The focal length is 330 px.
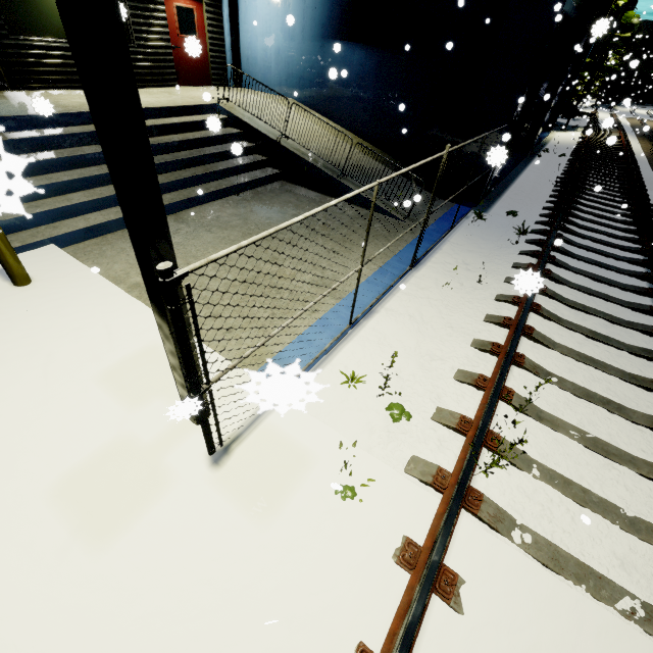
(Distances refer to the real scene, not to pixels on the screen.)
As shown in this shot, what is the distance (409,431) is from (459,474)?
2.17 feet

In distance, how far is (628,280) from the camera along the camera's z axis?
269 inches

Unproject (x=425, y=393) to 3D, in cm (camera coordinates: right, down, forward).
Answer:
(123, 83, 404)

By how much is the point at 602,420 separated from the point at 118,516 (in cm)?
519

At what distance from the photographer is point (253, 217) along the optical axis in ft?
24.3

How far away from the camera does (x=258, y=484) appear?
2928 mm

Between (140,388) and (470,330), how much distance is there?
4558mm

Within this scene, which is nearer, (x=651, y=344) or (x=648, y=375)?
(x=648, y=375)

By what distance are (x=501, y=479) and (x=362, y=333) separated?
2455mm

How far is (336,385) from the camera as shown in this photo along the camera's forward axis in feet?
13.3

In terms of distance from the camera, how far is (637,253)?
7852mm

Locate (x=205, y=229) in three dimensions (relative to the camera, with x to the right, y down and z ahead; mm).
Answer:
(-2510, -2023, 6777)

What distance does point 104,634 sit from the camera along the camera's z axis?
2123mm

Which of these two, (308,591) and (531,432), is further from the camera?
(531,432)

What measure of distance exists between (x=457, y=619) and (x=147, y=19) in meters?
14.6

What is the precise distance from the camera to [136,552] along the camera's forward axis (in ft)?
8.07

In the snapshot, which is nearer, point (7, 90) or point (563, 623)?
point (563, 623)

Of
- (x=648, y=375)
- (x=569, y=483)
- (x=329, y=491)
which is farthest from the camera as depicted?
(x=648, y=375)

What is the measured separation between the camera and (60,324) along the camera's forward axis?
163 inches

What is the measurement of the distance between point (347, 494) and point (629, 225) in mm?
11564

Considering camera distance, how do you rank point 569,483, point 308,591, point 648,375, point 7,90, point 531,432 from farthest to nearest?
point 7,90
point 648,375
point 531,432
point 569,483
point 308,591

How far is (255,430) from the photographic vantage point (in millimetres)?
3314

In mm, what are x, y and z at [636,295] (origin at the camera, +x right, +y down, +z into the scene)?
(6017, -605, 6344)
